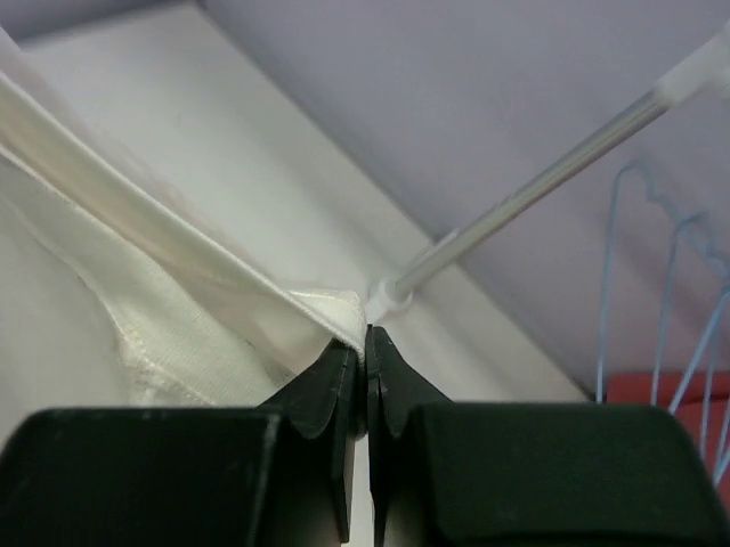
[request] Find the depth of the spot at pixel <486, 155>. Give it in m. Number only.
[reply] 0.640
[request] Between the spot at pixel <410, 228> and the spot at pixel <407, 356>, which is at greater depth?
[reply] spot at pixel <410, 228>
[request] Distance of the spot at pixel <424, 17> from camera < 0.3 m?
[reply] Nope
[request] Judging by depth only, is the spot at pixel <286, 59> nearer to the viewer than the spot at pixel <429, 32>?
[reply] Nope
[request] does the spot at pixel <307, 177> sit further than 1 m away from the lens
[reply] Nope
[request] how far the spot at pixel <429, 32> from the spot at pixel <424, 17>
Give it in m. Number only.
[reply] 0.019
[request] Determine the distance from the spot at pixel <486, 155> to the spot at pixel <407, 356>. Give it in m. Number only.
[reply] 0.307
